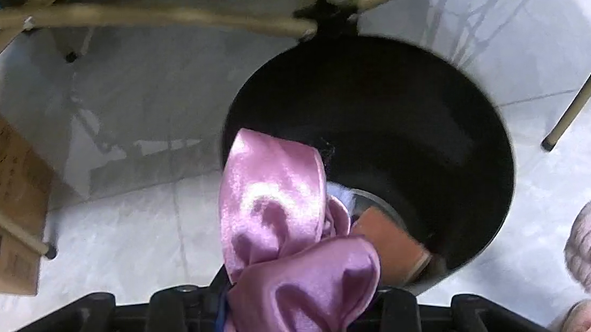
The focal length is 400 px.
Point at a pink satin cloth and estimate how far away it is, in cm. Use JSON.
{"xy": [304, 279], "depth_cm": 10.1}
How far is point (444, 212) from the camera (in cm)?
40.2
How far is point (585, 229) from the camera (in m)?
0.191
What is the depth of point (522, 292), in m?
0.474
